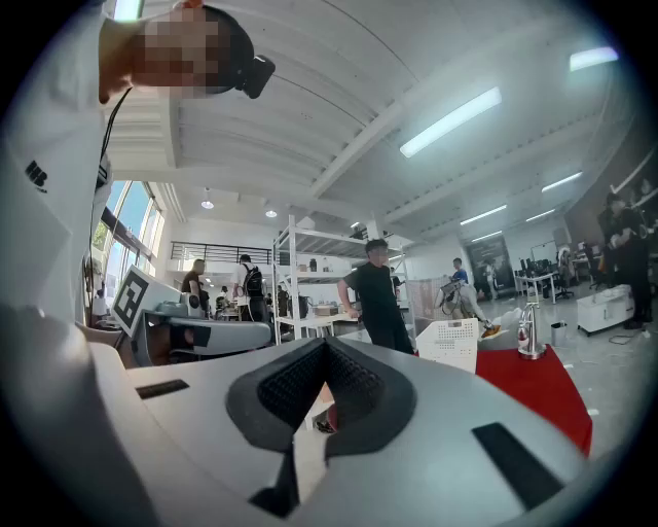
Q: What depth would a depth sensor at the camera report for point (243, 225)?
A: About 6.95 m
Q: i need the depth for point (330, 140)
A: About 1.60 m
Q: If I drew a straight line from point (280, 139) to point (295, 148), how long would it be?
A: About 0.23 m
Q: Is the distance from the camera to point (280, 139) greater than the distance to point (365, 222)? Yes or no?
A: No
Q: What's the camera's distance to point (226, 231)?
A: About 6.52 m
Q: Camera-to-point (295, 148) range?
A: About 1.68 m
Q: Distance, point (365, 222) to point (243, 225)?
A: About 6.20 m
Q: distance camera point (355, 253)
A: About 2.50 m
